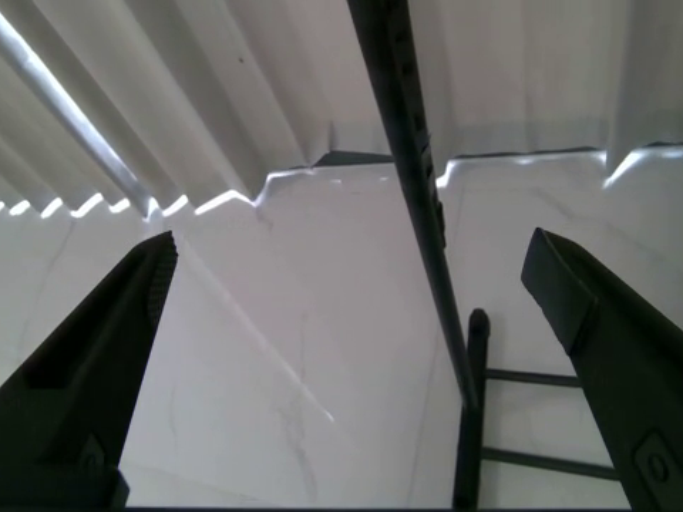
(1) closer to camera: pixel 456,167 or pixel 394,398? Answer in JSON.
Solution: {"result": "pixel 394,398"}
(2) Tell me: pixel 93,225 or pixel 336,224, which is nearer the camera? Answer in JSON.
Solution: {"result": "pixel 336,224"}
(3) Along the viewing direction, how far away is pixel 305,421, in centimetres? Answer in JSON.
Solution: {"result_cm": 90.3}
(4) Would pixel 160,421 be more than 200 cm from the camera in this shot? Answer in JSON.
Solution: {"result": false}
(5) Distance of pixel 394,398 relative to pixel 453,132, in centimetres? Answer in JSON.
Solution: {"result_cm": 67.7}
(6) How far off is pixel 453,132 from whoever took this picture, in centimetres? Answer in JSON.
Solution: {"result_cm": 118.1}
